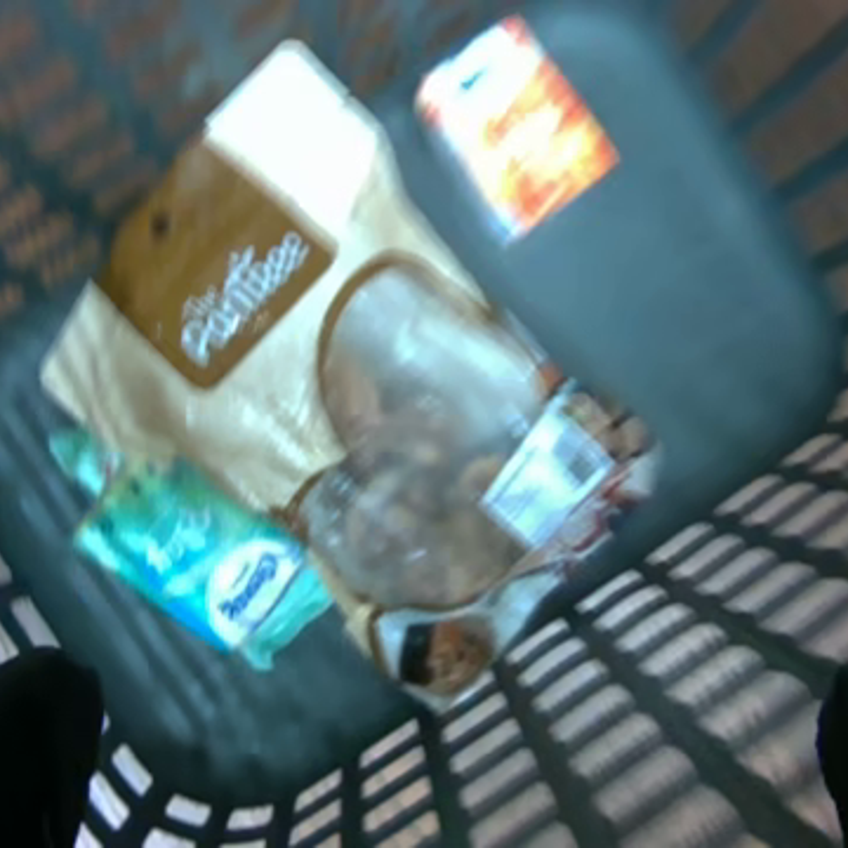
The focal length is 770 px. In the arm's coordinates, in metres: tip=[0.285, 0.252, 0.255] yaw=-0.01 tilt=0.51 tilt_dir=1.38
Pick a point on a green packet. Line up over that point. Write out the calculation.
Green packet: at (206, 557)
Going straight down, the gripper lands at: (398, 536)
Error right in the picture ≈ -0.070 m
Error up in the picture ≈ -0.008 m
Picture right, in the arm's axes = (cos(yaw), sin(yaw)) = (cos(-0.01), sin(-0.01)) = (1.000, -0.010)
Picture up, in the arm's axes = (-sin(yaw), cos(yaw)) = (0.010, 1.000)
Move = error right * picture right + error up * picture up = -0.070 * (1.000, -0.010) + (-0.008) * (0.010, 1.000) = (-0.070, -0.007) m
Goal = tip + move = (0.285, 0.252) + (-0.070, -0.007) = (0.215, 0.245) m
Distance to move = sqrt((-0.070)^2 + (-0.007)^2) = 0.070 m
Already lined up (within 0.02 m)? 0.070 >= 0.02, so no
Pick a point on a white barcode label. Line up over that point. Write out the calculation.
White barcode label: at (557, 469)
Going straight down, the gripper lands at: (398, 536)
Error right in the picture ≈ 0.063 m
Error up in the picture ≈ 0.026 m
Picture right, in the arm's axes = (cos(yaw), sin(yaw)) = (cos(-0.01), sin(-0.01)) = (1.000, -0.010)
Picture up, in the arm's axes = (-sin(yaw), cos(yaw)) = (0.010, 1.000)
Move = error right * picture right + error up * picture up = 0.063 * (1.000, -0.010) + 0.026 * (0.010, 1.000) = (0.063, 0.025) m
Goal = tip + move = (0.285, 0.252) + (0.063, 0.025) = (0.348, 0.277) m
Distance to move = sqrt(0.063^2 + 0.025^2) = 0.068 m
Already lined up (within 0.02 m)? 0.068 >= 0.02, so no
